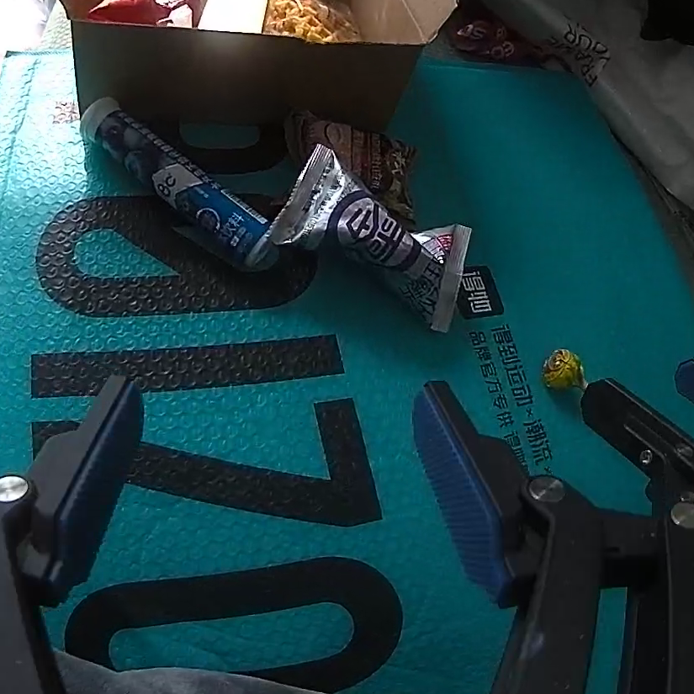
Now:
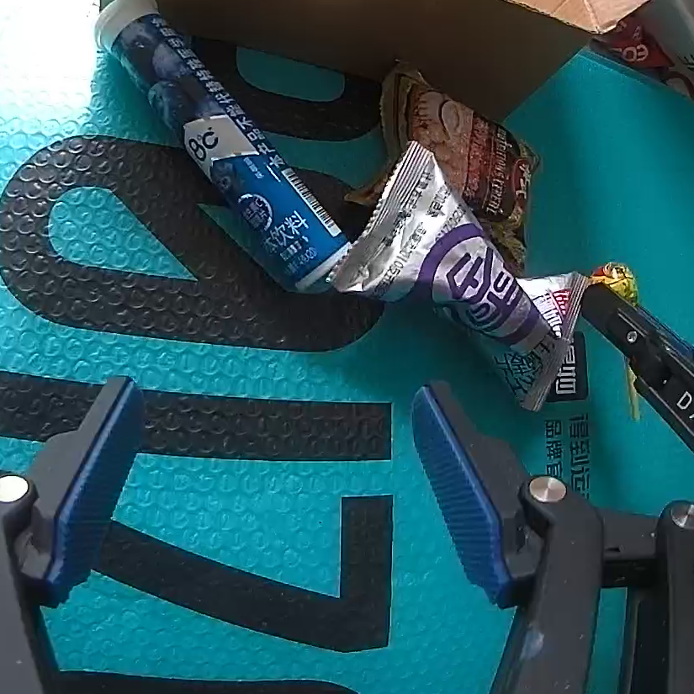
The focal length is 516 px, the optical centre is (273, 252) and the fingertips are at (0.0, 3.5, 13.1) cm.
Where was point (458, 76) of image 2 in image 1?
[338, 106]
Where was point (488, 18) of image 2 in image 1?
[351, 60]
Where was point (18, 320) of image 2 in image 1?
[64, 319]
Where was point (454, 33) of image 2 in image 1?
[328, 77]
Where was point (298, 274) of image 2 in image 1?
[244, 252]
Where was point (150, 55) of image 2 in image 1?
[122, 136]
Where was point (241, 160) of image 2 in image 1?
[192, 189]
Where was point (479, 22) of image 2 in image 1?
[345, 64]
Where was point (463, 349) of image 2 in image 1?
[379, 287]
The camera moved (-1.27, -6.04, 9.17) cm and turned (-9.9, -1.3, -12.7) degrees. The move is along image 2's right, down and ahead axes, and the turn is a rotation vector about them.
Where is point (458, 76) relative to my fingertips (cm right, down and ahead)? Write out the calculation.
In image 1: (338, 106)
Lens distortion: too large to triangulate
Depth: about 24.0 cm
Right of the camera: about 9.4 cm
Down from the camera: about -8.9 cm
Offset = (right, down, depth) - fingertips = (9.4, -8.9, 24.0) - (0.0, 3.5, 13.1) = (9.4, -12.4, 10.9) cm
Between the fingers? no
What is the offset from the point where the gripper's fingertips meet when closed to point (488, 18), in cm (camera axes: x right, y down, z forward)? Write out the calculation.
In image 1: (351, 60)
Lens distortion: too large to triangulate
Depth: about 19.5 cm
Right of the camera: about 9.4 cm
Down from the camera: about -10.3 cm
Offset = (right, down, depth) - fingertips = (9.4, -10.3, 19.5) - (0.0, 3.5, 13.1) = (9.4, -13.8, 6.4) cm
Between the fingers? no
